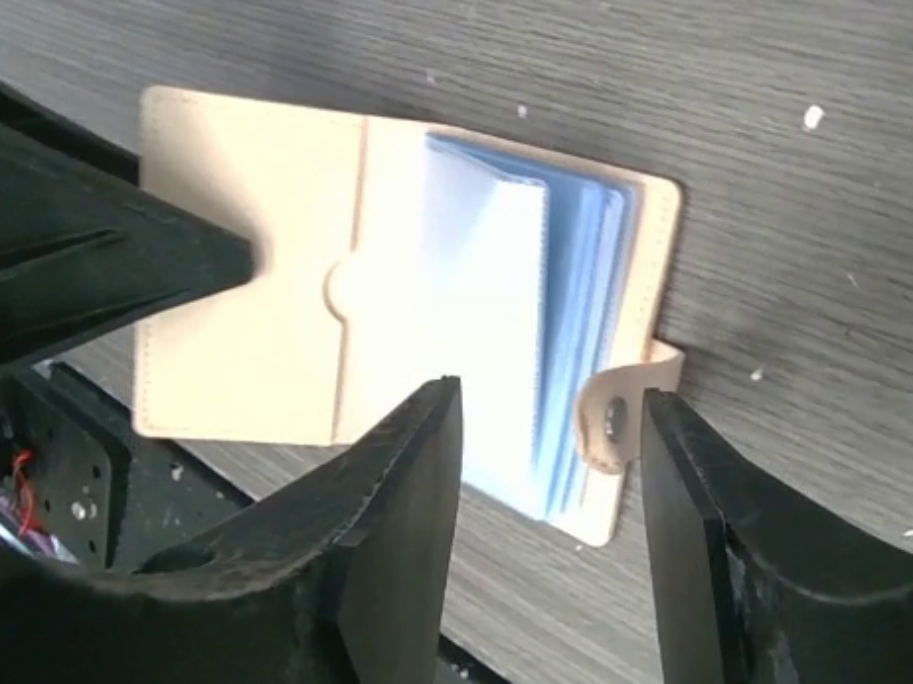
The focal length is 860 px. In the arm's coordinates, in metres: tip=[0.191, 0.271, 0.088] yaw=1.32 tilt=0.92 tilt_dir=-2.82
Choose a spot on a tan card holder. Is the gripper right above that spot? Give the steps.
Tan card holder: pixel (279, 364)
Spot straight below the gripper: (726, 342)
Offset right in the picture ~ -0.114 m
Offset up in the picture ~ -0.013 m
Picture right, in the arm's axes = (cos(yaw), sin(yaw)) = (cos(1.32), sin(1.32)) = (0.248, 0.969)
Picture up, in the arm's axes = (-sin(yaw), cos(yaw)) = (-0.969, 0.248)
Move = offset right * picture right + offset up * picture up = -0.114 * (0.248, 0.969) + (-0.013) * (-0.969, 0.248) = (-0.016, -0.114) m
New position = tip + move = (0.191, 0.271) + (-0.016, -0.114) = (0.175, 0.157) m
Distance to move = sqrt((-0.016)**2 + (-0.114)**2) = 0.115 m
Lined up (within 0.02 m)? 0.115 >= 0.02, so no
